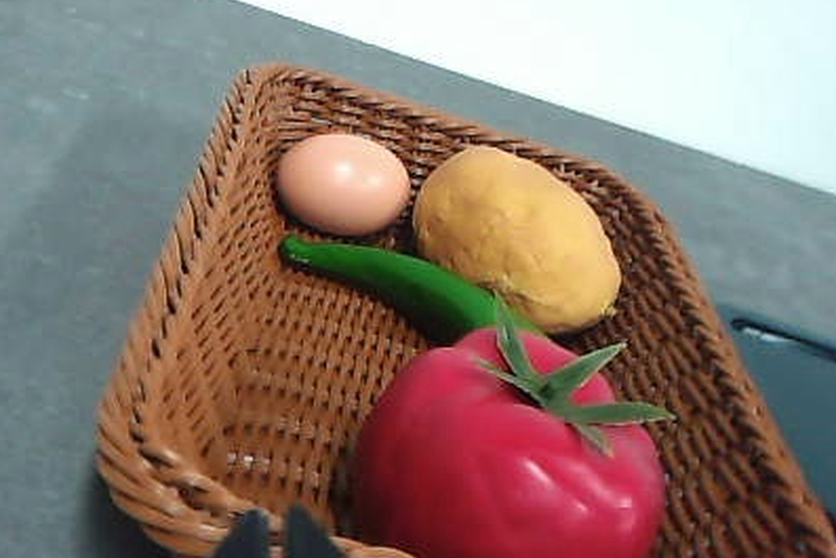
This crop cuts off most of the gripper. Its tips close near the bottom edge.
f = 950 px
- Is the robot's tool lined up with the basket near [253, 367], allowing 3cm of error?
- no
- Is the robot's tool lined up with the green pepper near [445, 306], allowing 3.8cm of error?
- no
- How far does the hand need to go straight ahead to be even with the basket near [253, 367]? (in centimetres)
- The forward distance from the fingertips along the gripper's axis to the basket near [253, 367] is 19.6cm.
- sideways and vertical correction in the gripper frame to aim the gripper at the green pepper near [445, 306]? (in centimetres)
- To line the gripper up with the green pepper near [445, 306] in its own frame, it should move 6.2cm right and 5.4cm down.
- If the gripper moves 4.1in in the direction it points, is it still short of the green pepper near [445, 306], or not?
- yes
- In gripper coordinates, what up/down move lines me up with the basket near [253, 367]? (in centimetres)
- For the arm to point straight at the basket near [253, 367], its up/down shift in the end effector's frame is 6.4cm down.
